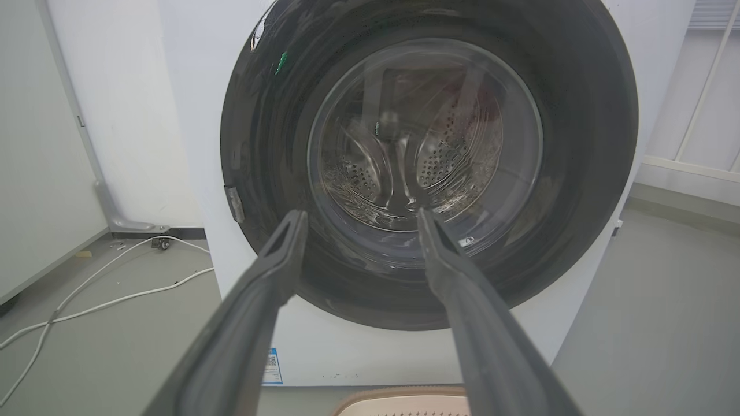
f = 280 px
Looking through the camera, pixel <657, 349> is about 65.9cm away.
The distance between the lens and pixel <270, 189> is 35.7cm.
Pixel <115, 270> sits 92.4cm from the camera.
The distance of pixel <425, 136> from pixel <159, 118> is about 93.7cm.
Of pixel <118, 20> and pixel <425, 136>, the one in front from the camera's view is pixel <425, 136>.
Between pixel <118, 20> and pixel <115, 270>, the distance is 78.2cm.
